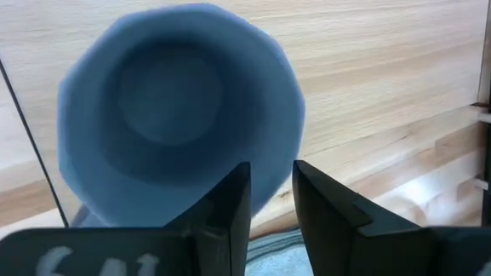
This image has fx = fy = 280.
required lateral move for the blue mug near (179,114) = left
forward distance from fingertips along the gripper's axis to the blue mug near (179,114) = 7cm
